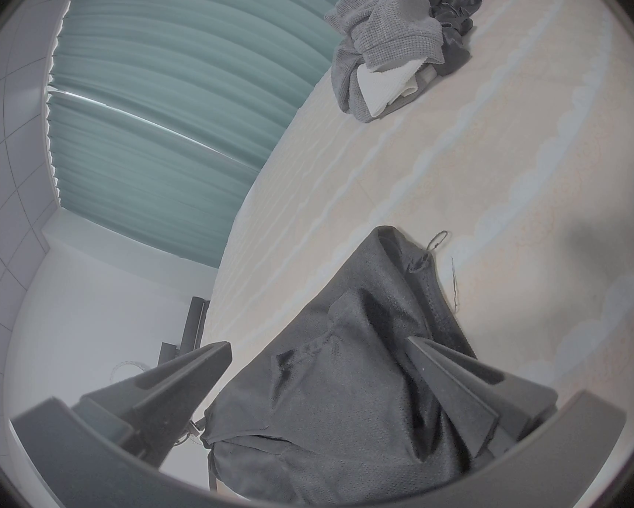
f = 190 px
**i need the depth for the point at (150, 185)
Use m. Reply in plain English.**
The point at (150, 185) has a depth from the camera of 1.390 meters.

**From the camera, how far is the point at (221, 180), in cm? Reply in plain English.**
From where the picture was taken, the point at (221, 180) is about 151.4 centimeters away.

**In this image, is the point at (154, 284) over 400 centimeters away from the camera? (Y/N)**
N

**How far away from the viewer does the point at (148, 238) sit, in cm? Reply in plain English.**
Along the camera's viewing axis, the point at (148, 238) is 183.2 centimeters out.

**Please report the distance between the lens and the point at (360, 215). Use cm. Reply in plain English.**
From the viewpoint of this photo, the point at (360, 215) is 18.3 centimeters away.

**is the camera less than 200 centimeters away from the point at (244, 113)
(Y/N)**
Y

